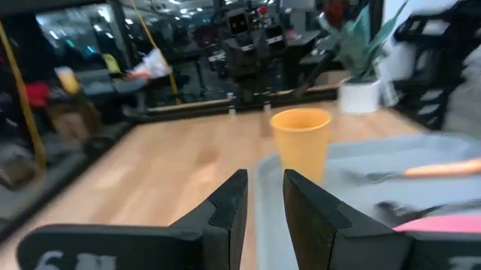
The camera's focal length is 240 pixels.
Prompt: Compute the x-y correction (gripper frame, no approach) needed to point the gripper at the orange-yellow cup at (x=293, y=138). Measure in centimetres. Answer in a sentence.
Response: To line the gripper up with the orange-yellow cup at (x=293, y=138) in its own frame, it should move 5.8cm to the right and 5.9cm down.

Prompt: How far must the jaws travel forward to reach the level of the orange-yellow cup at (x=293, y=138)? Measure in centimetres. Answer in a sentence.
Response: The approach depth from the fingertips to the orange-yellow cup at (x=293, y=138) is about 21.6cm.

